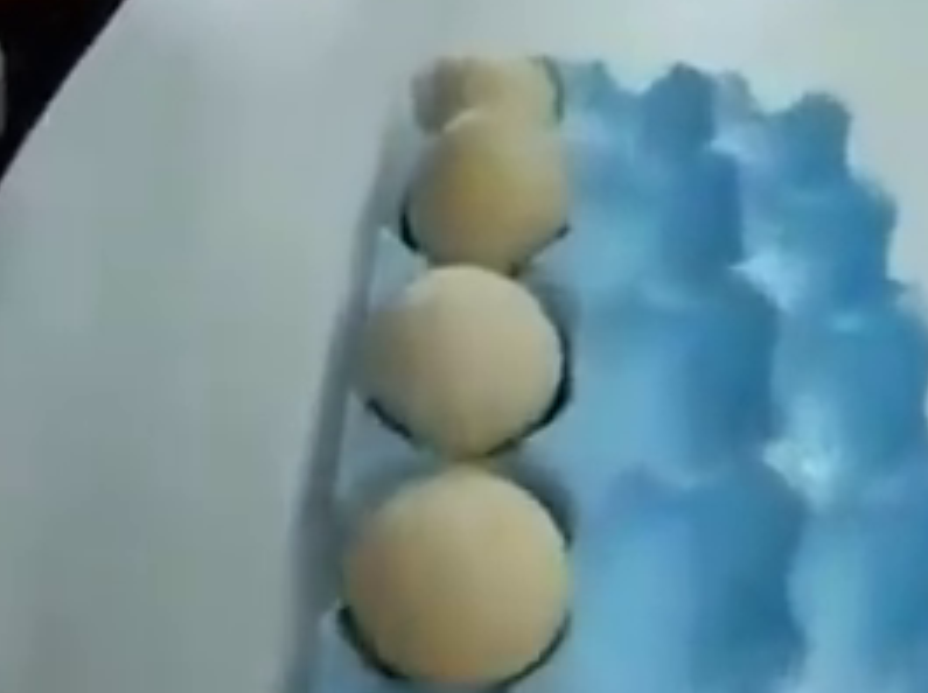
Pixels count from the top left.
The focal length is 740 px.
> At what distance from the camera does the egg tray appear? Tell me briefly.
The z-distance from the camera to the egg tray is 5.0 in.
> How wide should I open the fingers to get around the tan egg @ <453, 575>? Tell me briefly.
To grasp the tan egg @ <453, 575>, the gripper must open about 1.6 in.
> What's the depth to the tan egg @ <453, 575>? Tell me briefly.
The tan egg @ <453, 575> appears at a camera distance of 4.8 in.
